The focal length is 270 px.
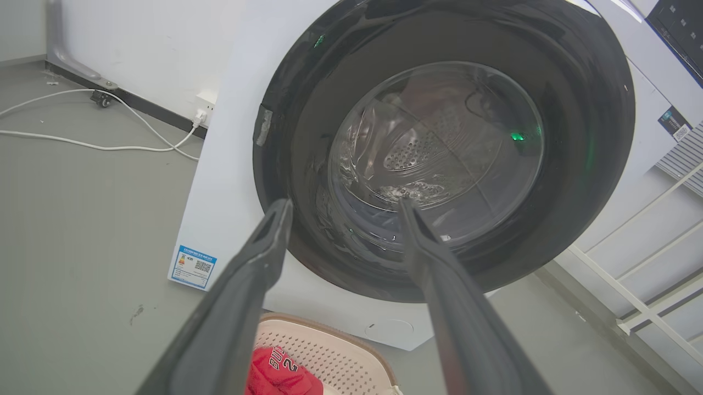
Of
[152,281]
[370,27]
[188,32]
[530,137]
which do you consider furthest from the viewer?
[188,32]

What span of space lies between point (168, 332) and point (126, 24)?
0.946 metres

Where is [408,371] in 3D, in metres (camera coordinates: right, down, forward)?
(0.151, 0.467, 0.680)

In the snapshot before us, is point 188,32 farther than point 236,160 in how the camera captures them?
Yes

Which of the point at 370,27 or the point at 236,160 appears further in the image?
the point at 236,160

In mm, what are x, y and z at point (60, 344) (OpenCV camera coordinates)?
(-471, 253, 406)

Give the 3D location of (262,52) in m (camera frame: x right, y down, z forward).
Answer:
(-0.100, -0.157, 0.306)

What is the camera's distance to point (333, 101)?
1.065 ft

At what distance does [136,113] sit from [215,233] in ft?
2.654

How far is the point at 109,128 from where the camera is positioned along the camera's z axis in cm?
84.4

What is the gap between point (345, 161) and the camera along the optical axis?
40.7 centimetres

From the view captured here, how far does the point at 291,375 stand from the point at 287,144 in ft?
1.408

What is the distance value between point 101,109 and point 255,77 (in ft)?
3.069

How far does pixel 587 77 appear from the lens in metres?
0.290

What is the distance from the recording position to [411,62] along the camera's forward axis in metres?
0.308

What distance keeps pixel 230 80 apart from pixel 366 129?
18.6 centimetres

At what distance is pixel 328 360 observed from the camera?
20.88 inches

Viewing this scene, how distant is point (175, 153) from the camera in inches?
35.48

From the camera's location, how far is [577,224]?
38.6cm

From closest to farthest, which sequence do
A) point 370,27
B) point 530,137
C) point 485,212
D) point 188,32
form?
point 370,27 < point 530,137 < point 485,212 < point 188,32

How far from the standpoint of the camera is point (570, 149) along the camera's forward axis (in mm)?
341

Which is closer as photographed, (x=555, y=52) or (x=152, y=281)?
(x=555, y=52)

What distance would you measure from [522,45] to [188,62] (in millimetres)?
994
